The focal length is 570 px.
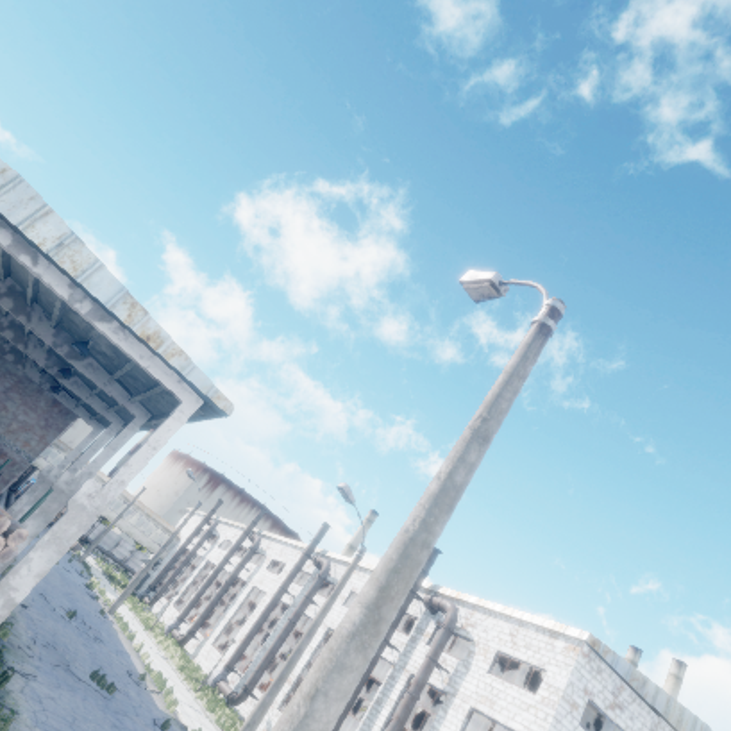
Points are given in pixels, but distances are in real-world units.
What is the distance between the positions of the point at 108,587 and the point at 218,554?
32.8ft

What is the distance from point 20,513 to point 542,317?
80.9 feet

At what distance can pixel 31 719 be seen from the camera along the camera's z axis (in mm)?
14279

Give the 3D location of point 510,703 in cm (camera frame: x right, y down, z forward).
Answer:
(596, 1380, 2303)

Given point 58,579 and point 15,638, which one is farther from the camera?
point 58,579

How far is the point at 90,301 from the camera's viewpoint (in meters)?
14.2

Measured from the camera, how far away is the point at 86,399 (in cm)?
2576

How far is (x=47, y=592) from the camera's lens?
31.3 meters

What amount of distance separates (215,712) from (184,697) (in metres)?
2.38

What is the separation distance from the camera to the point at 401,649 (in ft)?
97.7

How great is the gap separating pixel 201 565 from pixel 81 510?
49.6 metres

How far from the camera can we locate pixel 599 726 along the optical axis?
33.4 metres

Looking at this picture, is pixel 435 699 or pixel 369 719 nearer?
pixel 369 719

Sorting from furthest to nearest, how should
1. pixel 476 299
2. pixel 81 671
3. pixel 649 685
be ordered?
pixel 649 685, pixel 81 671, pixel 476 299

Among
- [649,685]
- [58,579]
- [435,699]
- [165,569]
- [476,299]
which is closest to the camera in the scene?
[476,299]

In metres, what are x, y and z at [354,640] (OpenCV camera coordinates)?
(-0.07, 2.24, 4.65)

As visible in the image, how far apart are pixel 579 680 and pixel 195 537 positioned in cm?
5351

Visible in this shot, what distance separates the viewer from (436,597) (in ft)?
94.6

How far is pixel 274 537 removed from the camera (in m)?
50.8

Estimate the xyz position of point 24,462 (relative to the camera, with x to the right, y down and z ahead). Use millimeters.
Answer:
(-17733, 5072, 30981)

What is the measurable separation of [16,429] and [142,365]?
68.7 ft

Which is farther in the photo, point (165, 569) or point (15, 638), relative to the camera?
point (165, 569)

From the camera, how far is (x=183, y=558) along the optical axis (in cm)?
6669
